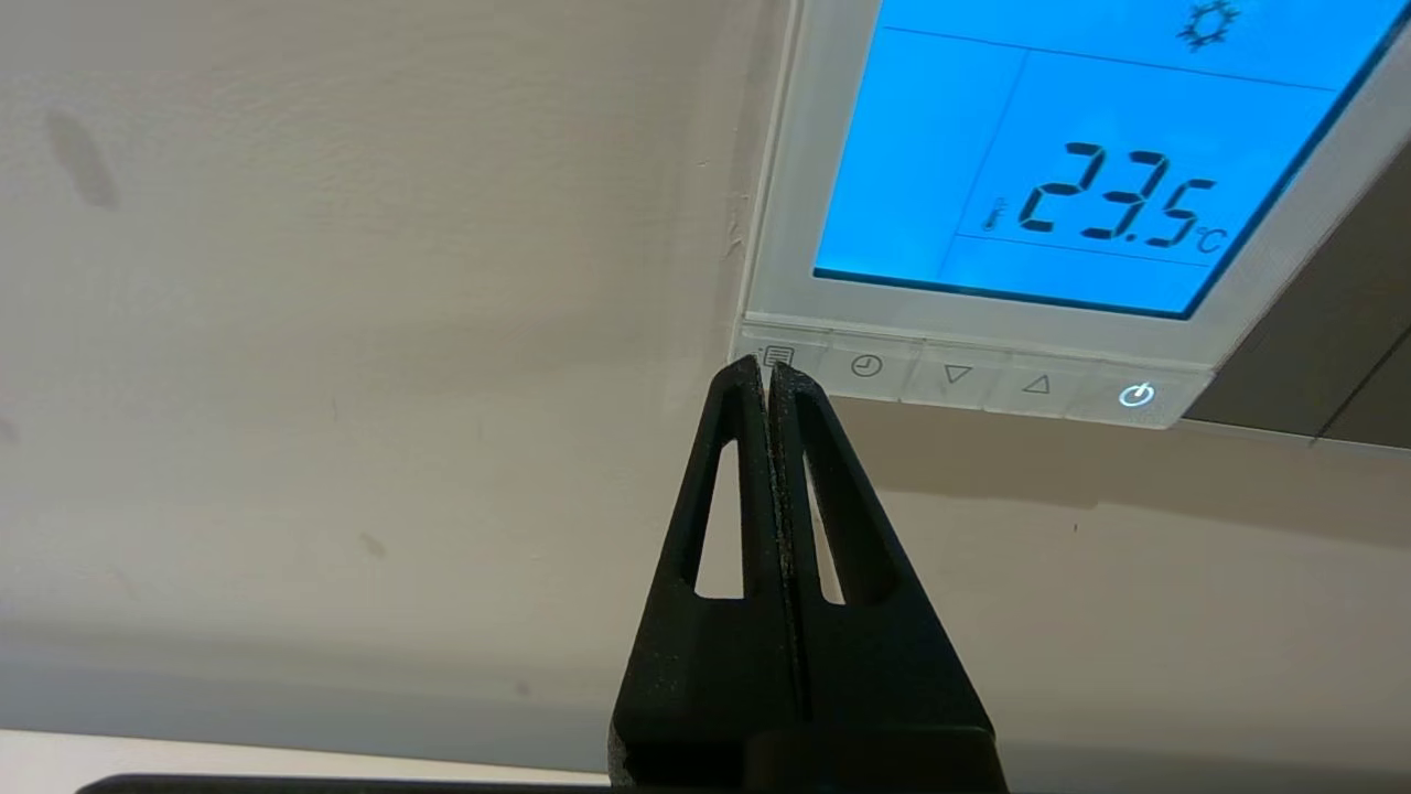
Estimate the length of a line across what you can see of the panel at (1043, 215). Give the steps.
Physical size: about 8.6 cm
Edges: (762, 215), (1349, 215)
Apparent size = 1349 - 762 = 587 px
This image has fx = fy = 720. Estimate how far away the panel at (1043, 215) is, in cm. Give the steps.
Depth = focal length * physical size / apparent size = 720 * 8.6 / 587 = 10.5 cm
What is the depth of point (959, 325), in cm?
12.0
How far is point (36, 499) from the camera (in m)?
0.19
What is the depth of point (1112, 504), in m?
0.17
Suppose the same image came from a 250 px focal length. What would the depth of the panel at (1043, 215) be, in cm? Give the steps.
Depth = focal length * physical size / apparent size = 250 * 8.6 / 587 = 3.7 cm
